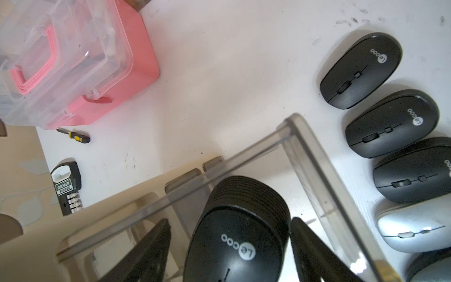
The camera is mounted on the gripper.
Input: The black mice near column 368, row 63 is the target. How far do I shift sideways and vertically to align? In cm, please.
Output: Right: 17.0 cm / up: 7.9 cm.
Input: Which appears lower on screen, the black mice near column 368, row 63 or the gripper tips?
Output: The gripper tips.
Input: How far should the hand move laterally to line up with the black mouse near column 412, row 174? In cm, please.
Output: Right: 22.2 cm.
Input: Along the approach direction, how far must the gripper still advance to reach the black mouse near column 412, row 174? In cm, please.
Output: 9.1 cm.
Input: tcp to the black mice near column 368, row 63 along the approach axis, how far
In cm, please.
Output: 14.9 cm.
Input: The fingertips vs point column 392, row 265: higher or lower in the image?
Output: Higher.
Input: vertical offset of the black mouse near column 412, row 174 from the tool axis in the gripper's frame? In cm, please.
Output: Down: 3.3 cm.
